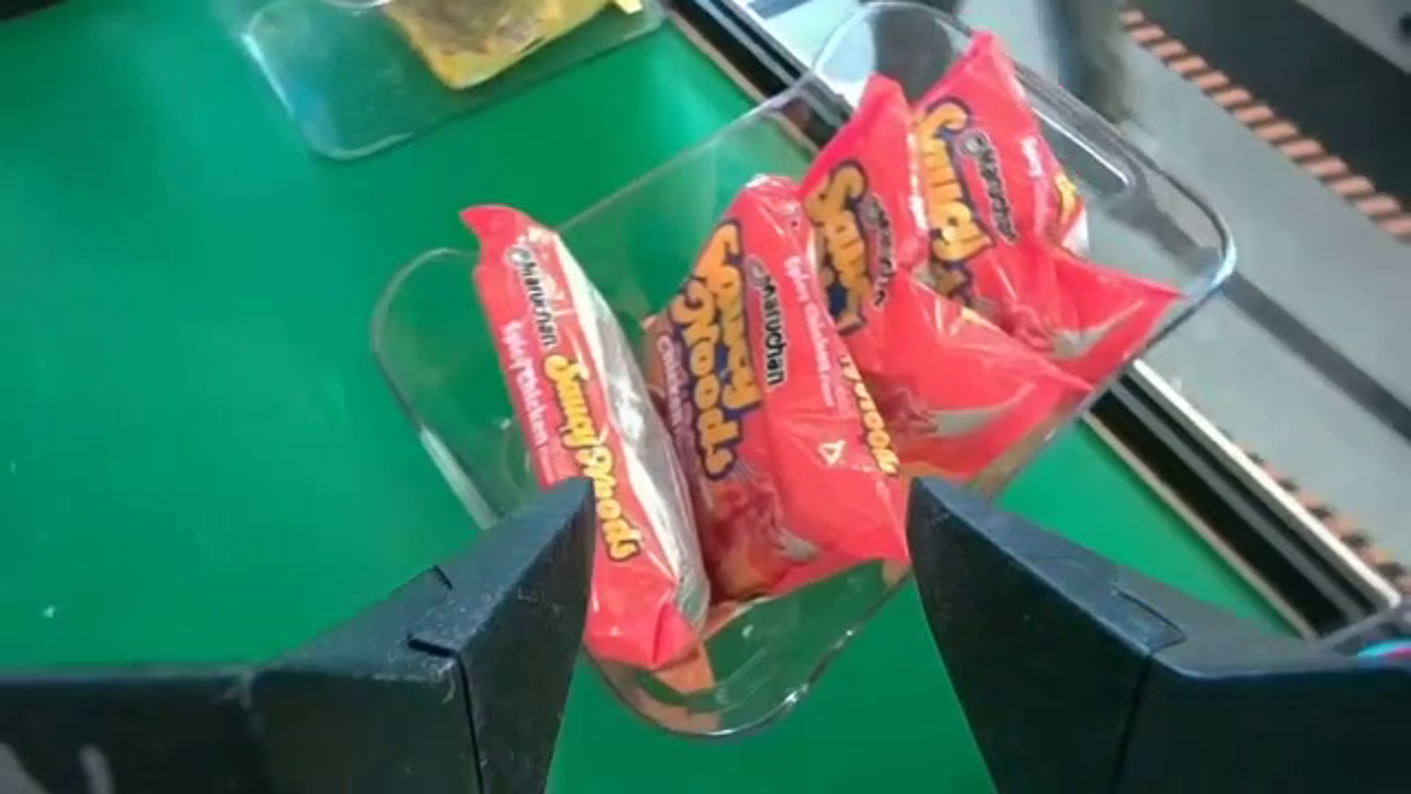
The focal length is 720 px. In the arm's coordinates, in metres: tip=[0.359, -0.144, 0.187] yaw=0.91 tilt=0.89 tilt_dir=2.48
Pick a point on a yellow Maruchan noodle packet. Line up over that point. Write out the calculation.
Yellow Maruchan noodle packet: pixel (472, 36)
Going straight down, the gripper lands at: (729, 692)
Gap right in the image ≈ -0.142 m
Gap up in the image ≈ 0.348 m
Image right, in the arm's axes = (cos(yaw), sin(yaw)) = (cos(0.91), sin(0.91)) = (0.614, 0.790)
Image up, in the arm's axes = (-sin(yaw), cos(yaw)) = (-0.790, 0.614)
Move = gap right × image right + gap up × image up = -0.142 × (0.614, 0.790) + 0.348 × (-0.790, 0.614) = (-0.362, 0.101) m
Goal = tip + move = (0.359, -0.144) + (-0.362, 0.101) = (-0.003, -0.043) m
Distance to move = √((-0.362)² + 0.101²) = 0.376 m
Lined up to begin with (within 0.02 m)? 0.376 ≥ 0.02, so no
